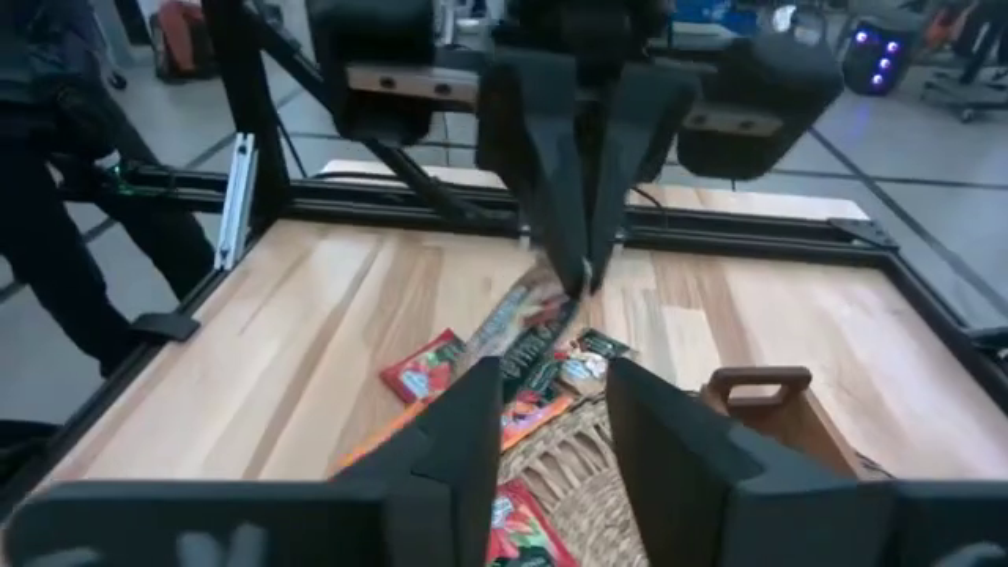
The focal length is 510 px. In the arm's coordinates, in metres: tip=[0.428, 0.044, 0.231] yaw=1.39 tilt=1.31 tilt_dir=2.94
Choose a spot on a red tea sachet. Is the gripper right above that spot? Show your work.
Red tea sachet: at (526, 544)
Where the gripper would land: below the picture
Gap right in the picture ≈ 0.019 m
Gap up in the picture ≈ 0.083 m
Picture right, in the arm's axes = (cos(yaw), sin(yaw)) = (cos(1.39), sin(1.39)) = (0.180, 0.984)
Picture up, in the arm's axes = (-sin(yaw), cos(yaw)) = (-0.984, 0.180)
Move = gap right · picture right + gap up · picture up = 0.019 · (0.180, 0.984) + 0.083 · (-0.984, 0.180) = (-0.078, 0.034) m
Goal = tip + move = (0.428, 0.044) + (-0.078, 0.034) = (0.350, 0.078) m
Length of the move = √((-0.078)² + 0.034²) = 0.085 m
Lined up (within 0.02 m)? 0.085 ≥ 0.02, so no
